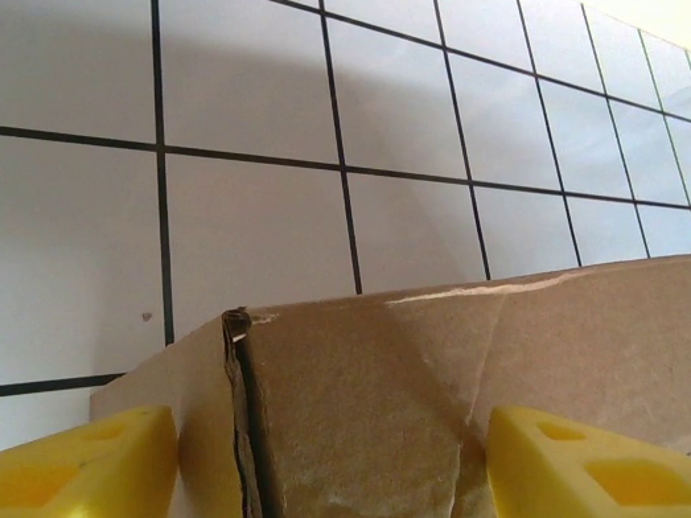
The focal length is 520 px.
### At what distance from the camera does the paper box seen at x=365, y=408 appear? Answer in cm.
Approximately 8.2cm

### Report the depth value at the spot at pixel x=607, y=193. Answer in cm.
Approximately 43.4cm

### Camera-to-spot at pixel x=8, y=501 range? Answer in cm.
Approximately 6.7cm

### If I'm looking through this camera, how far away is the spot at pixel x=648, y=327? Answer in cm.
Approximately 13.5cm

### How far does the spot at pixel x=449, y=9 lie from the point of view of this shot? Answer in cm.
Approximately 37.7cm

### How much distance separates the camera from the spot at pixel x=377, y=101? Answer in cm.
Approximately 31.5cm

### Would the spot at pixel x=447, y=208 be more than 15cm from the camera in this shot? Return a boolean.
True

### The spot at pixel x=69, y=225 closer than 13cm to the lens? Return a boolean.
False

